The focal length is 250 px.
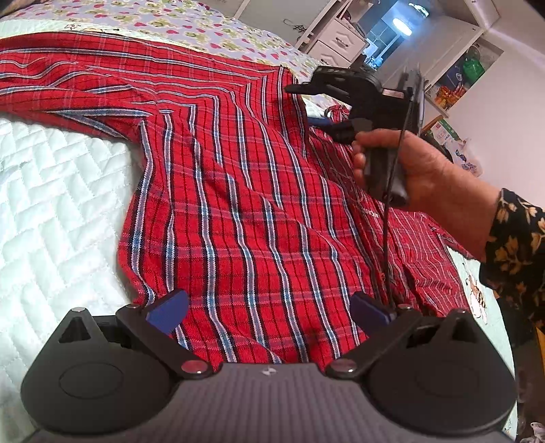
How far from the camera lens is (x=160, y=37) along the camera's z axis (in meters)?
0.31

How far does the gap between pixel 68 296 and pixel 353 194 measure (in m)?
0.30

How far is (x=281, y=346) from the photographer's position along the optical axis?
0.13 m

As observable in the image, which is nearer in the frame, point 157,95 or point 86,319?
point 86,319

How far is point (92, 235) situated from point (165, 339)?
0.09 meters

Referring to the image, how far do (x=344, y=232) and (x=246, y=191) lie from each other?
10.6cm

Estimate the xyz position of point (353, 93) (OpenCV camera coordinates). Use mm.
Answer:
(94, -150, 237)

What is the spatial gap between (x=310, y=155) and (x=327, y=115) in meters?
0.19

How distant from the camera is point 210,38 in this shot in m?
0.43

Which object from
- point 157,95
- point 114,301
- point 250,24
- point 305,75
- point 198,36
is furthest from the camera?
point 250,24

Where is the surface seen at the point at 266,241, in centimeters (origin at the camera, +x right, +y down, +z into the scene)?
(-0.1, 0.8, 17.7)

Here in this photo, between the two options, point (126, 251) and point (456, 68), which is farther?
point (456, 68)

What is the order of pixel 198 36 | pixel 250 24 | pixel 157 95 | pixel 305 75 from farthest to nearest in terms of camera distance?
1. pixel 250 24
2. pixel 305 75
3. pixel 198 36
4. pixel 157 95

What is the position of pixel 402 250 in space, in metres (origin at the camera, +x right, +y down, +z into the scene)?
(0.174, 0.027, 0.293)

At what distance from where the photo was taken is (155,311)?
0.09 m

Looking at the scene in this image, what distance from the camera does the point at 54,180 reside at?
0.12 metres

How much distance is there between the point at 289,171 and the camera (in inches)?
9.10

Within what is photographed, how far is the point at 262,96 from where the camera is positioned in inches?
11.73

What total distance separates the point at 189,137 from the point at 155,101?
0.193 ft

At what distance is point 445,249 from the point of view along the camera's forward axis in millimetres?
405

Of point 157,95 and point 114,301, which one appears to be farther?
point 157,95

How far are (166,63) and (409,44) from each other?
2.96 metres

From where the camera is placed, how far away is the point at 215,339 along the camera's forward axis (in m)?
0.12
